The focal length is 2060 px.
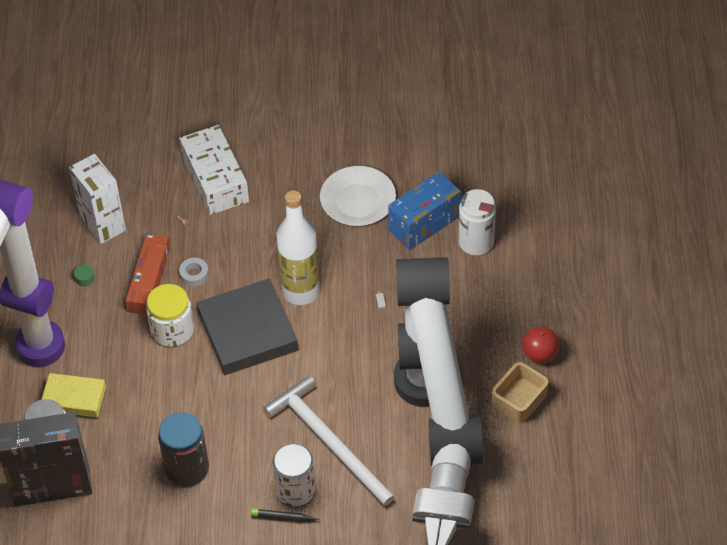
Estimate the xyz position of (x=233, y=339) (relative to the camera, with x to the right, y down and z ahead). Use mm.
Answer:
(-253, 130, 4010)

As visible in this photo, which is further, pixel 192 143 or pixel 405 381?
pixel 192 143

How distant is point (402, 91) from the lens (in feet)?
14.502

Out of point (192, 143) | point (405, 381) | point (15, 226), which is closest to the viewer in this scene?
point (15, 226)

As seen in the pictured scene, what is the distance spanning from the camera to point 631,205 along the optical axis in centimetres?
422.6

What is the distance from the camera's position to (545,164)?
4.295 metres

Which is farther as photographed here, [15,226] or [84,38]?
[84,38]

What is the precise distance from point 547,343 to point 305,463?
1.784ft

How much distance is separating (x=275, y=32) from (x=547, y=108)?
62.8 centimetres

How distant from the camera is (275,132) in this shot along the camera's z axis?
14.313 feet

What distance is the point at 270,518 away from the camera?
12.509 feet

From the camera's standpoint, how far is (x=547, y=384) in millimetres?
3930

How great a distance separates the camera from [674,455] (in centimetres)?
387.7

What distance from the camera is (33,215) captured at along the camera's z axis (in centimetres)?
424.8

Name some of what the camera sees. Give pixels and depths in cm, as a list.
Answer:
- box (424,211): 412.2 cm

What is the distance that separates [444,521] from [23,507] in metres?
0.791

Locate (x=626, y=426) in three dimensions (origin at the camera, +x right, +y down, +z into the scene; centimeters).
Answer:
(49.9, 29.3, 391.6)

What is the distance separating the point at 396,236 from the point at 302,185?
0.239 meters
